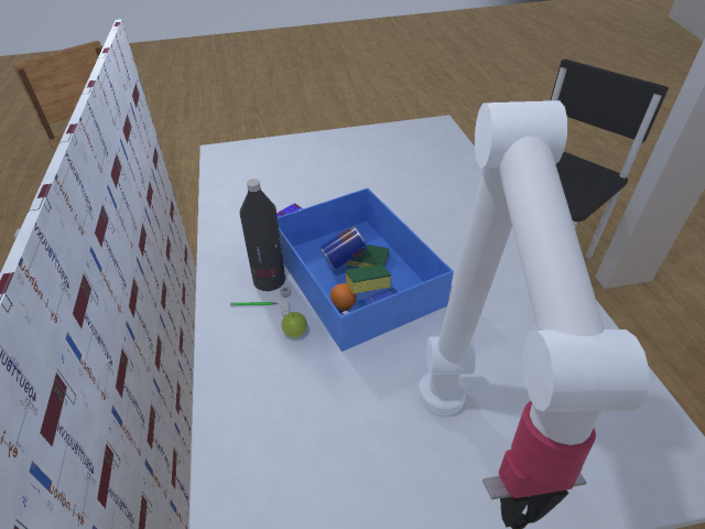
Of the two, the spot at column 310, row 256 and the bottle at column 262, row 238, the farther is the spot at column 310, row 256.
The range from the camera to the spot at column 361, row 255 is 135 centimeters.
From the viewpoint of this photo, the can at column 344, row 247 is 128 centimeters away.
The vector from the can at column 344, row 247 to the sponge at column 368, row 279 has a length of 14 centimeters.
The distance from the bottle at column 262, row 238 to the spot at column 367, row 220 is 42 centimeters.
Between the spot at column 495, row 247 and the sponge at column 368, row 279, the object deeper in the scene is the sponge at column 368, row 279.
